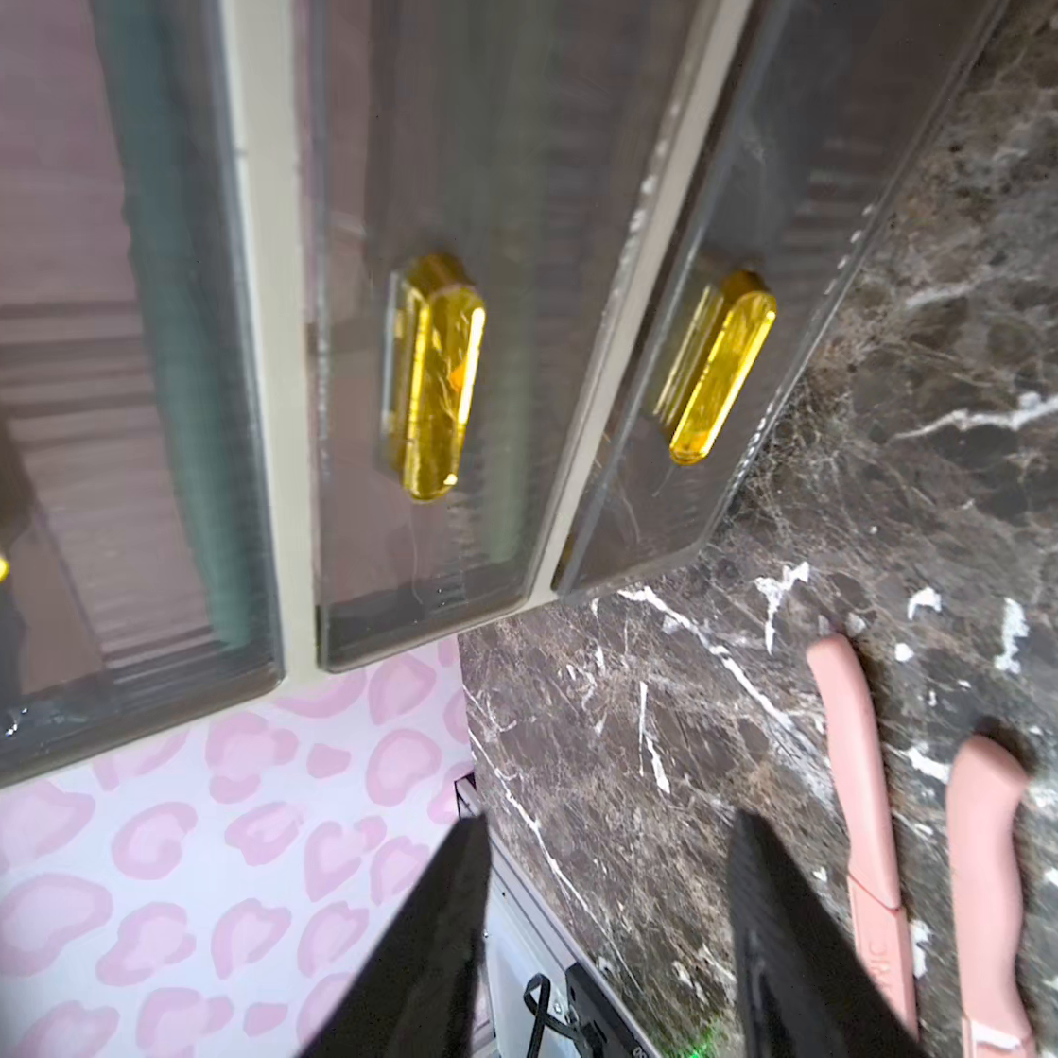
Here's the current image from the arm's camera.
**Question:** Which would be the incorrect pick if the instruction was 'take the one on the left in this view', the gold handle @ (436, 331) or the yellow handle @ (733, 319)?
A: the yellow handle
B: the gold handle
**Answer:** A

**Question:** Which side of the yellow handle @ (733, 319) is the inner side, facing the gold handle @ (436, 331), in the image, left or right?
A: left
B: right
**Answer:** A

